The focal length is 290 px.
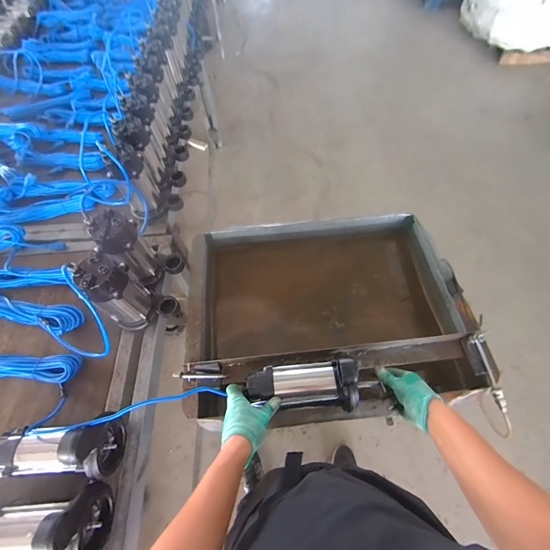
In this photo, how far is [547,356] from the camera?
1320mm

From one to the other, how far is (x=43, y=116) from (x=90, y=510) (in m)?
1.451

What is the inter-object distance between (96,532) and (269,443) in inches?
33.41

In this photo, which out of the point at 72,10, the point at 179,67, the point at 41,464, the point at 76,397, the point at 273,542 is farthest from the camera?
the point at 72,10

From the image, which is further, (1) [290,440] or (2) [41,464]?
(1) [290,440]

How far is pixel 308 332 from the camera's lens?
86.9 cm

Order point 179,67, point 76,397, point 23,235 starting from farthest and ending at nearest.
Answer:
point 179,67
point 23,235
point 76,397

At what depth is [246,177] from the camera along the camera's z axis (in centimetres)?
213.0

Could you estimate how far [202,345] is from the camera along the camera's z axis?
2.522ft

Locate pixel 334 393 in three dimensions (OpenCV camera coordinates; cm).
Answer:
(12.4, 24.7, 60.2)

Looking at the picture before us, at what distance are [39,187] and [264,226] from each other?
77.7 centimetres

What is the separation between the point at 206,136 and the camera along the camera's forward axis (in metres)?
2.202

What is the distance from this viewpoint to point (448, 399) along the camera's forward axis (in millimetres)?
660

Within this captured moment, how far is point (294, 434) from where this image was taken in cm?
130.1

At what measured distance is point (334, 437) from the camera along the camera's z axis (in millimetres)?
1337

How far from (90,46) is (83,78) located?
336 mm

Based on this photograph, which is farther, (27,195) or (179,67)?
(179,67)

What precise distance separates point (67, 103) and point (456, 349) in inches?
67.85

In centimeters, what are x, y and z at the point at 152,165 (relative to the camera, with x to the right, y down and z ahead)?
(-40.7, -36.3, 95.1)

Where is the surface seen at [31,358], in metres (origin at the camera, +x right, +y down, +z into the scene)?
(-0.601, 0.207, 0.708)

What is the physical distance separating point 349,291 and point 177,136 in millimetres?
894

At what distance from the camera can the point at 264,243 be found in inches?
39.10

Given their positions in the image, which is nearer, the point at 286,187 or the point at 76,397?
the point at 76,397
